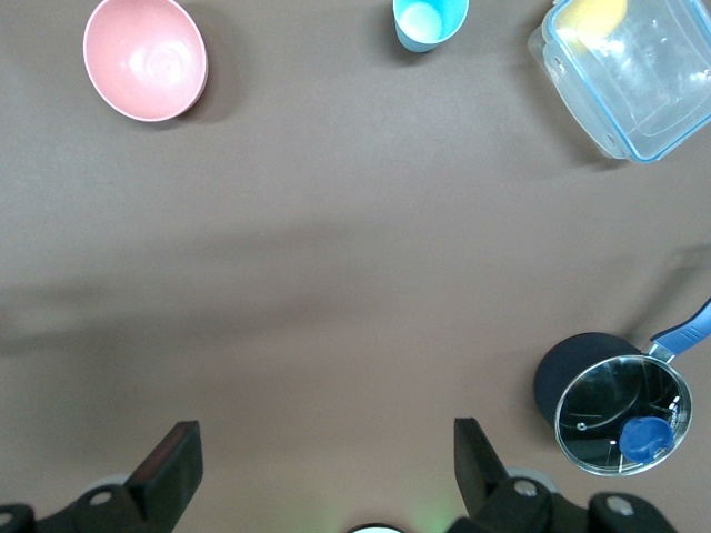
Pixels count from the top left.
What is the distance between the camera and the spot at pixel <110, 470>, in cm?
66.2 cm.
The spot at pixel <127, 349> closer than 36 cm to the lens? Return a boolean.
false
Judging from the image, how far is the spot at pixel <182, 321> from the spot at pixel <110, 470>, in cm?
About 28.3 cm, straight-line.
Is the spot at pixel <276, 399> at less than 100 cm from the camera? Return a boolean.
true
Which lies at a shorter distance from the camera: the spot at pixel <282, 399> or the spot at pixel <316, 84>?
The nearer one is the spot at pixel <316, 84>.
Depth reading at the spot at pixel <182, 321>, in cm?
Roughly 60.3 cm.
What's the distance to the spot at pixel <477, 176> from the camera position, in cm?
It's roughly 55.1 cm from the lens.
